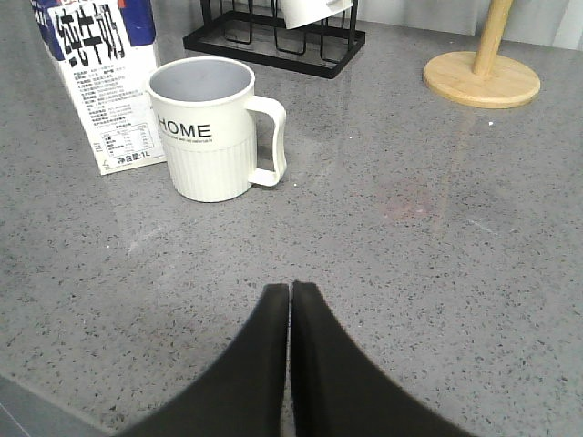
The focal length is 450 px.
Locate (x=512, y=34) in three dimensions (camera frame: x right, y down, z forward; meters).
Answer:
(0.320, -0.248, 0.647)

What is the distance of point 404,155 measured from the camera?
1.429 feet

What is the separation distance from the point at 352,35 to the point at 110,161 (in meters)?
0.369

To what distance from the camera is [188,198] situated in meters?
0.386

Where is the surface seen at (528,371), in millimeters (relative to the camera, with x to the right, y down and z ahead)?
(141, 96, 266)

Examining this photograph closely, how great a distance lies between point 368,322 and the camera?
290mm

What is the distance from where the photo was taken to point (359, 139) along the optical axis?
45.6 centimetres

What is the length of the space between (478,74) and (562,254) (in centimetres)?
28.2

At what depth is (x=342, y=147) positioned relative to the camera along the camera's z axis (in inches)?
17.58

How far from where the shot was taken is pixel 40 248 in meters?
0.343

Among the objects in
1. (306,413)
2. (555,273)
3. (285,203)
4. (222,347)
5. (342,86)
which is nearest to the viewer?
(306,413)

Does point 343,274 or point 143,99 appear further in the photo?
point 143,99

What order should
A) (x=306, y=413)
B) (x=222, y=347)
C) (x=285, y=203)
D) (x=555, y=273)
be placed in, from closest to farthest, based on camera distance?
(x=306, y=413)
(x=222, y=347)
(x=555, y=273)
(x=285, y=203)

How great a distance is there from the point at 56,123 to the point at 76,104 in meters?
0.119

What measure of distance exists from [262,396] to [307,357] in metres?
0.015

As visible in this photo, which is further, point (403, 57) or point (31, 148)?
point (403, 57)

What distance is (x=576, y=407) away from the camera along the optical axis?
25.0 centimetres

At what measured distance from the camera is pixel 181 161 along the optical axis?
35.8cm

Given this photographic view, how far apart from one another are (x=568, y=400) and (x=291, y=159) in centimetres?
28.1

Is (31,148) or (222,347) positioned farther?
(31,148)

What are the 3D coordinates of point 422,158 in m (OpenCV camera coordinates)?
(0.128, -0.047, 0.430)

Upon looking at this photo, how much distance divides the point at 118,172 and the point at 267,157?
138 millimetres

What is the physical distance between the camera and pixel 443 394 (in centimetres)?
25.4
